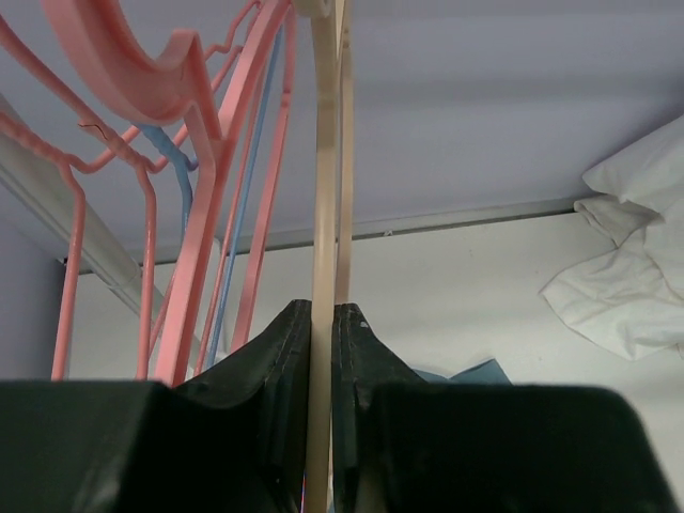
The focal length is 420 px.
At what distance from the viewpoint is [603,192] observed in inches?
24.81

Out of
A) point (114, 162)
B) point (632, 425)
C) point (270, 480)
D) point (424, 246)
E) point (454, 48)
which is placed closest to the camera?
point (632, 425)

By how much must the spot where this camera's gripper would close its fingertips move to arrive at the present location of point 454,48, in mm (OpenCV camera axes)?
(115, -218, 239)

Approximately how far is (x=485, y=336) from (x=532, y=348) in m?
0.067

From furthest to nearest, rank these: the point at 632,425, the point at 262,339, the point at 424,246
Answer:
the point at 424,246
the point at 262,339
the point at 632,425

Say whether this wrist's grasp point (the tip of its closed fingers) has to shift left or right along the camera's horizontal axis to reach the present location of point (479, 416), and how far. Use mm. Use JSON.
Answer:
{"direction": "right", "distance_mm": 16}

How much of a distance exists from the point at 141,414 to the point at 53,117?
18.31 inches

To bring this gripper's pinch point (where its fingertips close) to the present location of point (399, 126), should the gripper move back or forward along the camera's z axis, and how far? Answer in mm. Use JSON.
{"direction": "forward", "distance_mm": 323}

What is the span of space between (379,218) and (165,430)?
0.628 metres

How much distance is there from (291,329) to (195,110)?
6.4 cm

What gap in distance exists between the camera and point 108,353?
0.549 meters

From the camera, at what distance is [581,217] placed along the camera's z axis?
67.6 centimetres

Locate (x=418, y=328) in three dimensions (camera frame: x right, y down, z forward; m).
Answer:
(0.112, 0.092, 0.583)

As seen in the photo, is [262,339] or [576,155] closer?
[262,339]

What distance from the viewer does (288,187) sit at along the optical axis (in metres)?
0.542

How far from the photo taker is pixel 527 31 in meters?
0.384

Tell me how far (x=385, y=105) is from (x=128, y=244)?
41.4 cm

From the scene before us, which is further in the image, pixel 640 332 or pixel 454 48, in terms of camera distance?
pixel 640 332

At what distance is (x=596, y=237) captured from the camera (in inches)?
25.99

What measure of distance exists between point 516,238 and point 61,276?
69.5 centimetres

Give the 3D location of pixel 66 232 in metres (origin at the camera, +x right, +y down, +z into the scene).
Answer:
(-0.119, -0.013, 0.181)

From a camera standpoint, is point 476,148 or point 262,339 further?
point 476,148

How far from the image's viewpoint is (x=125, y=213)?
21.14 inches

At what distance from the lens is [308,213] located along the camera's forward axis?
60.5 cm

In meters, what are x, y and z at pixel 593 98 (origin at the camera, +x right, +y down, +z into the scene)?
(0.301, -0.194, 0.487)

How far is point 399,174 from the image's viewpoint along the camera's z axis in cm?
55.9

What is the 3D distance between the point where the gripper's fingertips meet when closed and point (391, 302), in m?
0.458
